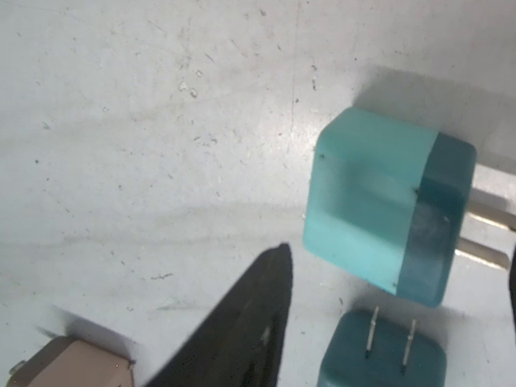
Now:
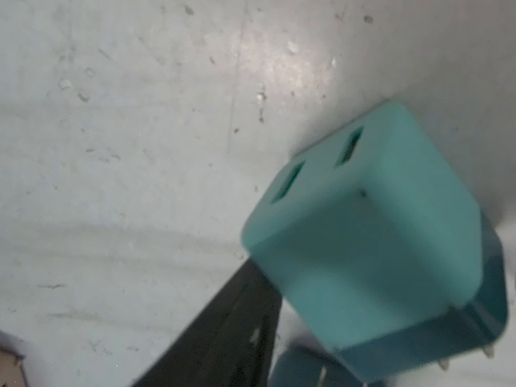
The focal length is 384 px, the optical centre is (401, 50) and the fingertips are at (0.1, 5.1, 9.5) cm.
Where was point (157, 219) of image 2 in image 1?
[242, 192]
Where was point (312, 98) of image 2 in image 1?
[348, 62]
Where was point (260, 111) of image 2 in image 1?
[313, 81]
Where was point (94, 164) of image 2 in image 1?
[199, 150]
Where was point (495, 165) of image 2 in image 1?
[487, 90]
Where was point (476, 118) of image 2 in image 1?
[465, 54]
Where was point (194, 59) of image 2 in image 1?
[267, 48]
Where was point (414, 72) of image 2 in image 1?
[415, 27]
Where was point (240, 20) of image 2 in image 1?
[295, 13]
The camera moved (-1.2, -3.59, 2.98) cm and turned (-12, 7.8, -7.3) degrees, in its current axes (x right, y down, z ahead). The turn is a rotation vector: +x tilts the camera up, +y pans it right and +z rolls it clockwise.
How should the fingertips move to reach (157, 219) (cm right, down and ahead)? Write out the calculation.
Match in image 1: (242, 192)
Lens distortion: small
Without the rotation = (242, 192) rotated by (12, -7.8, 7.3) degrees = (174, 88)
Parallax in y = 88 - 219 = -131 px
Pixels from centre = 88 - 50 = 38 px
Depth = (focal length · move down - pixels from centre · move ahead) / parallax = (384 · (-3.59) - 38 · 2.98) / (-131) = (-1378.56 - 113.24) / (-131) = -1491.8 / (-131) = 11.4 cm
Right of the camera ≈ -7.2 cm
Down from the camera ≈ 4.7 cm
Offset = (right, down, depth) - fingertips = (-7.2, 4.7, 11.4) - (0.1, 5.1, 9.5) = (-7.3, -0.4, 1.9) cm
Would the fingertips close on that exact spot? no
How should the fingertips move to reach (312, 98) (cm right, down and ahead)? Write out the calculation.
Match in image 1: (348, 62)
Lens distortion: small
Without the rotation = (348, 62) rotated by (12, -7.8, 7.3) degrees = (296, -31)
Parallax in y = -31 - 98 = -129 px
Pixels from centre = -31 - 50 = -81 px
Depth = (focal length · move down - pixels from centre · move ahead) / parallax = (384 · (-3.59) - (-81) · 2.98) / (-129) = (-1378.56 - (-241.38)) / (-129) = -1137.18 / (-129) = 8.8 cm
Right of the camera = (x - centre x) · depth / focal length = (312 - 401) · 8.8 / 384 = -2.0 cm
Down from the camera = (y - centre y) · depth / focal length = (98 - 50) · 8.8 / 384 = 1.1 cm
Offset = (right, down, depth) - fingertips = (-2.0, 1.1, 8.8) - (0.1, 5.1, 9.5) = (-2.1, -4.0, -0.7) cm
Would the fingertips close on that exact spot? no
